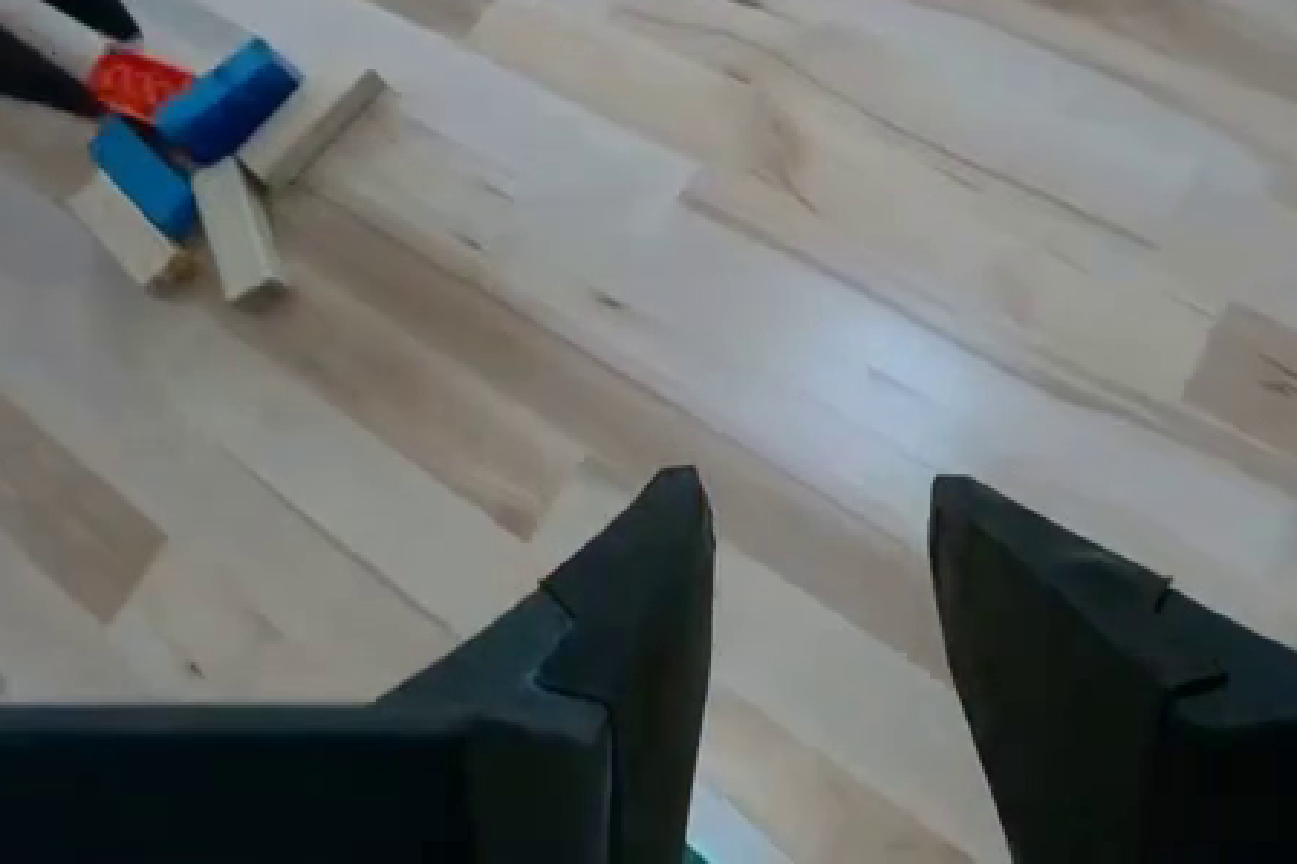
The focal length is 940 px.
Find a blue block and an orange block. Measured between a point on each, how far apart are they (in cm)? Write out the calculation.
Blue block: pixel (212, 117), depth: about 44.9 cm
Orange block: pixel (134, 82), depth: about 47.7 cm
Gap in the image plane: about 6.2 cm
Depth gap = 47.7 - 44.9 = 2.8 cm
Total distance = sqrt(gap in the image plane^2 + depth gap^2) = sqrt(6.2^2 + 2.8^2) = 6.8 cm
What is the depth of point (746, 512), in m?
0.367
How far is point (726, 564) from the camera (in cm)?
36.3
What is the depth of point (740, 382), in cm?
38.4
